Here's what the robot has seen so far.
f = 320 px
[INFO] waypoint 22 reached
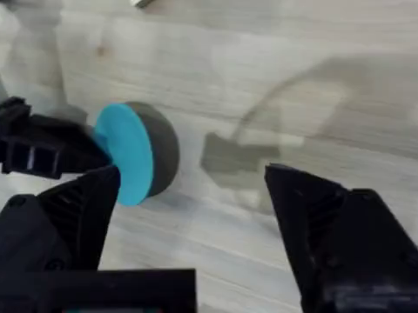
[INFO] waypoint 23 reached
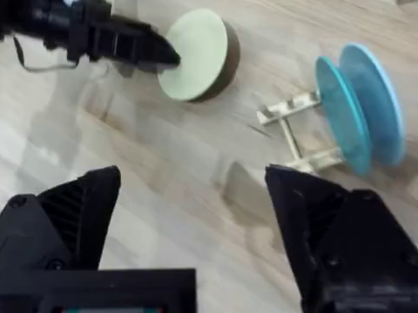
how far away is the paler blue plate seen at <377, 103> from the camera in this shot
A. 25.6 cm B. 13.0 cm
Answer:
A. 25.6 cm
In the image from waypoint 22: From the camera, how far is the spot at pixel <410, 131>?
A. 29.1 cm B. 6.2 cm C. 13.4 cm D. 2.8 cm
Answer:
A. 29.1 cm
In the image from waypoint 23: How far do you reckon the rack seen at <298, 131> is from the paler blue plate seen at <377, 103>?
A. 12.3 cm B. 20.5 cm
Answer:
A. 12.3 cm
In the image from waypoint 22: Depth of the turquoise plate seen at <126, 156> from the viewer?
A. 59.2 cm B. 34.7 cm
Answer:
B. 34.7 cm
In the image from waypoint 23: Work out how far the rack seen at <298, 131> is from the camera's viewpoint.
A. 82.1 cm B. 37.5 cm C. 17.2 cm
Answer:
B. 37.5 cm
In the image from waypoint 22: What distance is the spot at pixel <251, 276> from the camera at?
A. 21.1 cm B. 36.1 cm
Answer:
B. 36.1 cm
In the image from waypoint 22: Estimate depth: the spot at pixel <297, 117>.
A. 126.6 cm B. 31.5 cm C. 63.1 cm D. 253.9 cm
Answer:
B. 31.5 cm
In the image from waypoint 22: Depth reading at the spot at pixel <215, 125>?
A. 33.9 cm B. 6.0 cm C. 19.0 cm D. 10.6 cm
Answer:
A. 33.9 cm
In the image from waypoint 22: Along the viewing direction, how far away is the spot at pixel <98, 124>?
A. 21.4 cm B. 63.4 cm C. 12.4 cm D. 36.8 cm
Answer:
D. 36.8 cm
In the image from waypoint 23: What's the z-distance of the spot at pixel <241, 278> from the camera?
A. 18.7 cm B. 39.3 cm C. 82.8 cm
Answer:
B. 39.3 cm
